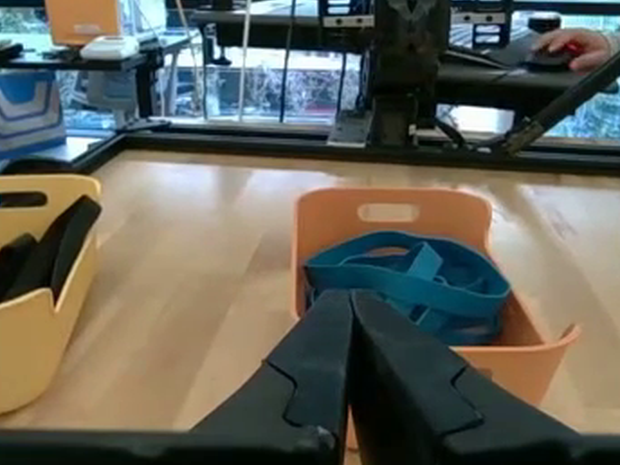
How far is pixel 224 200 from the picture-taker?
62.5 cm

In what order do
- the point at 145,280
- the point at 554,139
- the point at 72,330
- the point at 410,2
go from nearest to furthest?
1. the point at 72,330
2. the point at 145,280
3. the point at 410,2
4. the point at 554,139

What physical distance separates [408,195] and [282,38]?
27.46 inches

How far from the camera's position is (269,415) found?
0.200 feet

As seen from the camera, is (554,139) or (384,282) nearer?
(384,282)

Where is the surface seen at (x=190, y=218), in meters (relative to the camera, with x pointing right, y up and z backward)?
(-0.121, 0.014, -0.584)

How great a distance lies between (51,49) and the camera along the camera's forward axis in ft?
6.861

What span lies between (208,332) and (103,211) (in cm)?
25.0

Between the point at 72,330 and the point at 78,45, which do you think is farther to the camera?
the point at 78,45

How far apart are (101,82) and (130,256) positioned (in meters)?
2.546

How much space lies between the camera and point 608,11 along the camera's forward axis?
3249 millimetres

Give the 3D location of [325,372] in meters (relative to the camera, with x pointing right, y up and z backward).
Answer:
(0.002, -0.017, -0.072)

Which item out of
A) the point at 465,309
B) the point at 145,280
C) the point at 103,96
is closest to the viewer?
the point at 465,309

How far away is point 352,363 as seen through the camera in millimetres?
85

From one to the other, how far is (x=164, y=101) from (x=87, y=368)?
224.2cm

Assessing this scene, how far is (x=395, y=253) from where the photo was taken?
42.8 cm

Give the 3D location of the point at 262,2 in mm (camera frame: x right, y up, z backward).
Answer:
(-94, 447, -1117)

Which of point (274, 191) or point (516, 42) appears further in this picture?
point (516, 42)

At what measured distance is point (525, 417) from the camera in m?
0.062

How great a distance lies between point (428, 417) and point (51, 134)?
3.775 metres

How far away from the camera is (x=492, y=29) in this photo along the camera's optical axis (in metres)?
0.560

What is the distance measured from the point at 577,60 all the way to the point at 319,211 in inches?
30.77

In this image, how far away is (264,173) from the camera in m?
0.705
